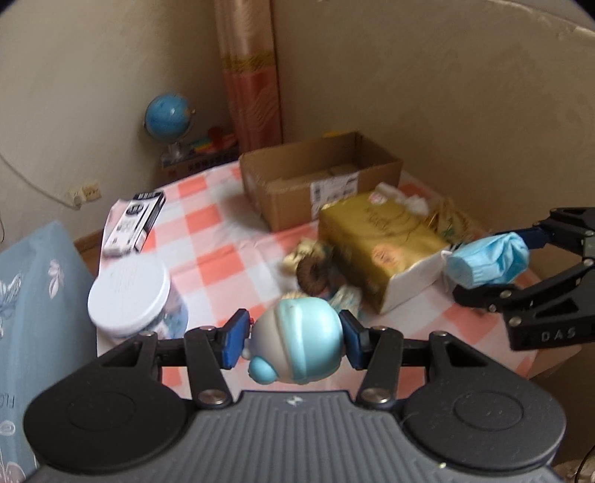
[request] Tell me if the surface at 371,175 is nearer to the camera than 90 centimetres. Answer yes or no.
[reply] Yes.
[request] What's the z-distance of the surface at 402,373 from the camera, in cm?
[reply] 23.1 centimetres.
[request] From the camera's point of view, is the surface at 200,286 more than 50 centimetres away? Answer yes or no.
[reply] No.
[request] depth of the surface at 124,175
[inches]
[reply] 44.3 inches.
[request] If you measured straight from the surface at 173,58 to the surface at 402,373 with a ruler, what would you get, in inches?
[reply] 52.7 inches.
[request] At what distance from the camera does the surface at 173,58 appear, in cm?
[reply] 91.5 centimetres.
